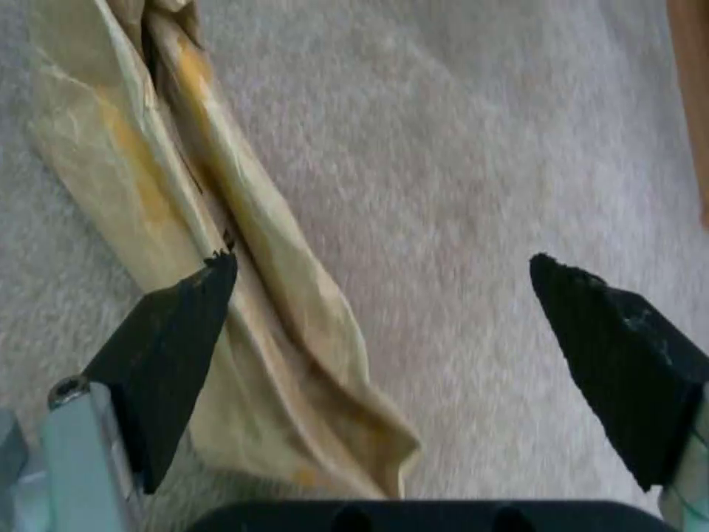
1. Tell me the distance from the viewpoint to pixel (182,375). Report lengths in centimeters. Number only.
9
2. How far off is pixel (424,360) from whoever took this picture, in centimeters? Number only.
22
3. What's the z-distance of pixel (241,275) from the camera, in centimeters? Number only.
14
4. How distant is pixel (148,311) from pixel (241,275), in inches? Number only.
2
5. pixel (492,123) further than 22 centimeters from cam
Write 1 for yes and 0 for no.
1
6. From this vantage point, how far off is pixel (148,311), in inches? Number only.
3
